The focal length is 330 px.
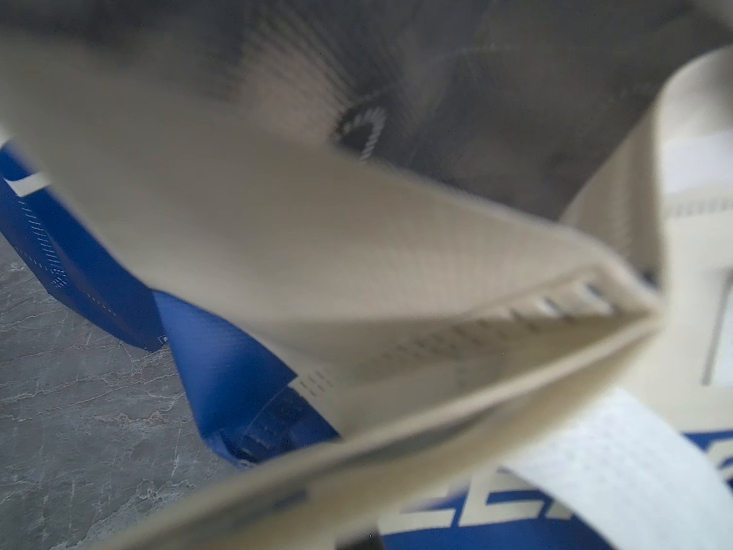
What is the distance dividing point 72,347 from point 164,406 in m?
0.094

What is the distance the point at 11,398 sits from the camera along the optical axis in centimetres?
20.8

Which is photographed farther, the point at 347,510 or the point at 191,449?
the point at 191,449

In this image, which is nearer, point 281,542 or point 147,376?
point 281,542

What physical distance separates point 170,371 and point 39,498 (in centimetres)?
10.0

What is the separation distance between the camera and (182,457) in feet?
0.698

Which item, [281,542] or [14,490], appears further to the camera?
[14,490]

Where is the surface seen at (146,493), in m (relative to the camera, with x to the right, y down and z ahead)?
(-0.145, 0.134, 0.197)

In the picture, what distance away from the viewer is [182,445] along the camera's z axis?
217 mm

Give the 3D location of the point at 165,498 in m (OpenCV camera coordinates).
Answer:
(-0.132, 0.137, 0.198)

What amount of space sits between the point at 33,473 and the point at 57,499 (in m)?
0.025

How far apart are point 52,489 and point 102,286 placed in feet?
0.438

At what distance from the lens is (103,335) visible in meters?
0.248

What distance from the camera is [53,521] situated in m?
0.178

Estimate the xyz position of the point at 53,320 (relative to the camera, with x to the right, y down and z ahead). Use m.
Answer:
(-0.264, 0.036, 0.245)

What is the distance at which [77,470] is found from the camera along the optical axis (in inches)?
7.64

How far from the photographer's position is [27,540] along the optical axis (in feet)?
0.560

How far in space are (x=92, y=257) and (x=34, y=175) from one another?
49 millimetres

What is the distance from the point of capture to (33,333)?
0.236 m

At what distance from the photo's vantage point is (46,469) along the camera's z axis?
191 mm

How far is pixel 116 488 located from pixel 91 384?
0.076m
